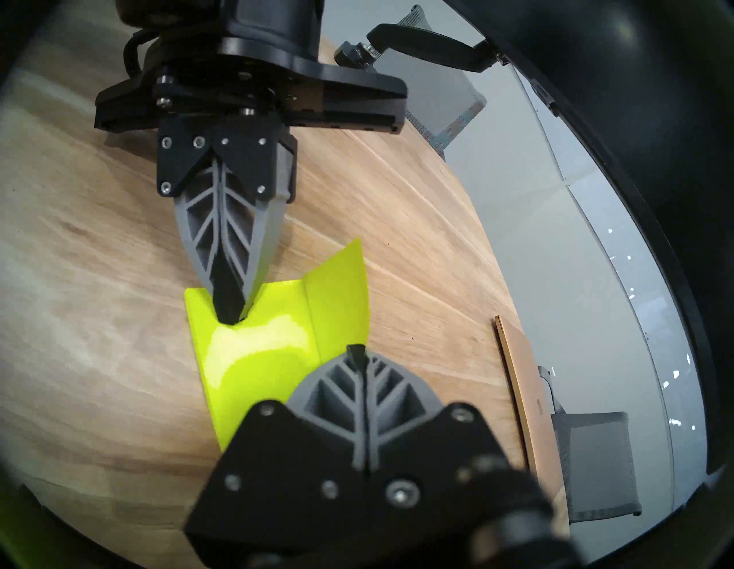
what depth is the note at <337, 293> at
14.9 cm.
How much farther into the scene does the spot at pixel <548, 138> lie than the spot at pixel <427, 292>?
179.5 cm.
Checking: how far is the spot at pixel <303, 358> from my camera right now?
15.1 cm.
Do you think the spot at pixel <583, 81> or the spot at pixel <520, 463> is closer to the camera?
The spot at pixel <583, 81>.
